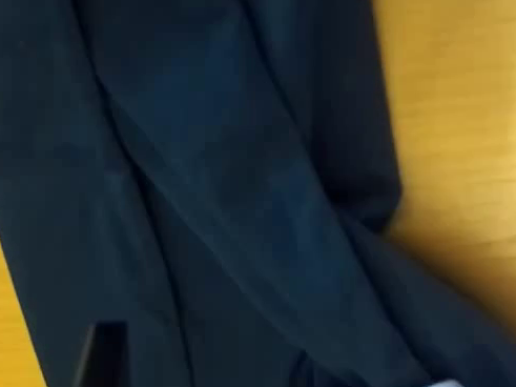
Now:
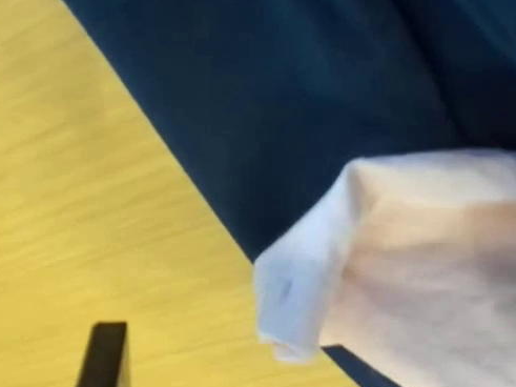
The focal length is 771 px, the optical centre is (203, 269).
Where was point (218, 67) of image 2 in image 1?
[57, 255]
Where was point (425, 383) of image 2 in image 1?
out of view
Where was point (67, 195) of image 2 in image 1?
out of view
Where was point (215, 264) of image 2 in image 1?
[22, 378]
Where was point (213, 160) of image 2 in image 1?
[39, 308]
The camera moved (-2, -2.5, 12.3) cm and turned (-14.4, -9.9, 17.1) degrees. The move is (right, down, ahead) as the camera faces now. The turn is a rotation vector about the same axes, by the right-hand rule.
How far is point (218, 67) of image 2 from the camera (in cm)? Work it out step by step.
Same point in image 1: (57, 255)
Lens distortion: small
With the camera's turn undone = (57, 255) rotated by (14.4, 9.9, -17.1) degrees = (161, 86)
Parallax in x = 161 - 218 = -57 px
Pixels from centre = 161 - 203 = -42 px
Depth = (focal length · move right - pixels from centre · move ahead) / parallax = (771 · (-2) - (-42) · 12.3) / (-57) = (-1542 - (-516.6)) / (-57) = -1025.4 / (-57) = 18.0 cm
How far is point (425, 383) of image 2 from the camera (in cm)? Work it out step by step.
Same point in image 1: out of view, so can't triangulate
Depth by eye ≈ 20.3 cm
